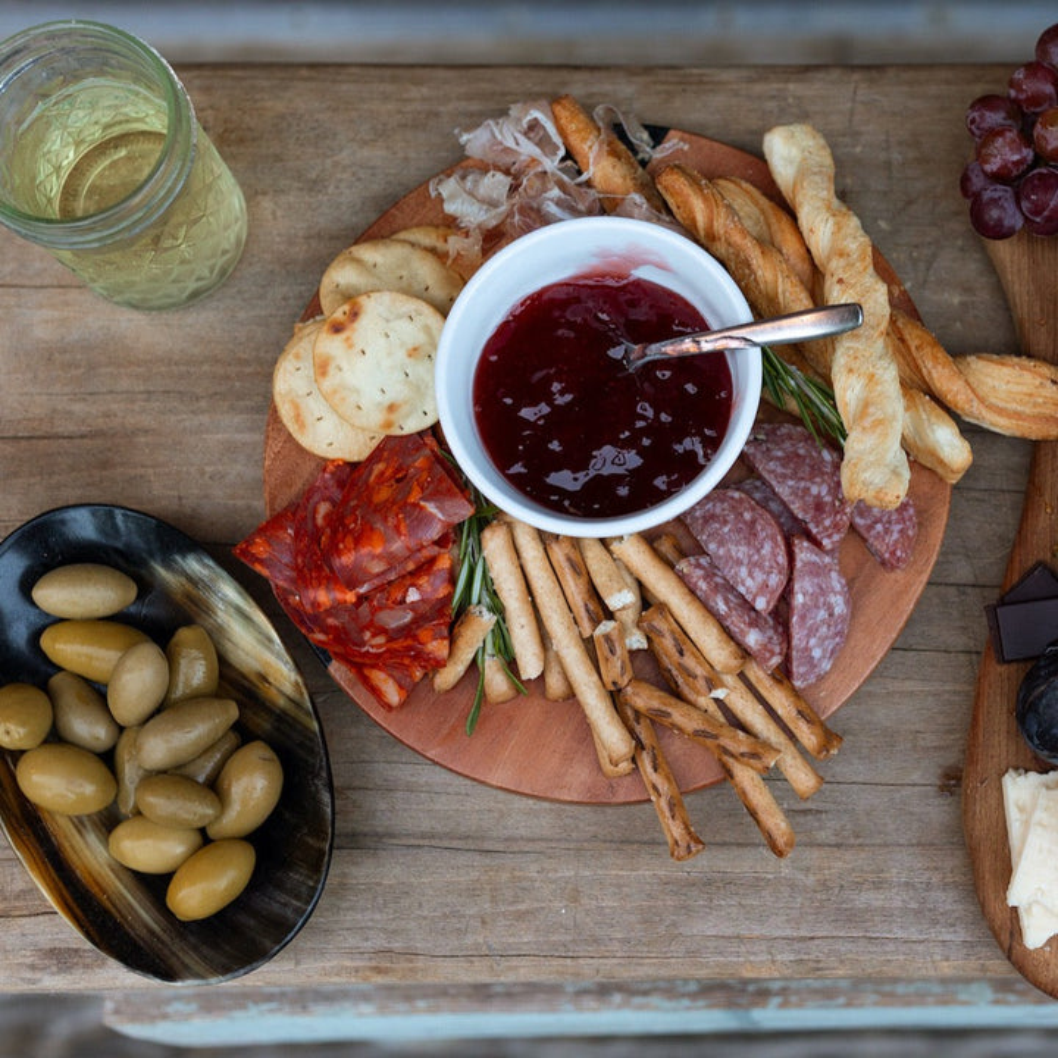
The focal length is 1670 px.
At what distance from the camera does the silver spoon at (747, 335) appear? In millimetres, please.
I'd say 565 millimetres.
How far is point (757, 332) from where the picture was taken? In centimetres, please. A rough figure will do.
Its depth is about 56 centimetres.
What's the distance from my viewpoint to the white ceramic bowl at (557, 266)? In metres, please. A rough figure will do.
Close to 0.60 metres.
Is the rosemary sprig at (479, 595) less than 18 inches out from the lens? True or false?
False
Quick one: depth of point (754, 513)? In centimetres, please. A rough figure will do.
62 centimetres or so.
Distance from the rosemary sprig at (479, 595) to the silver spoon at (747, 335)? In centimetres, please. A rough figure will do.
Around 14 centimetres, point to point.
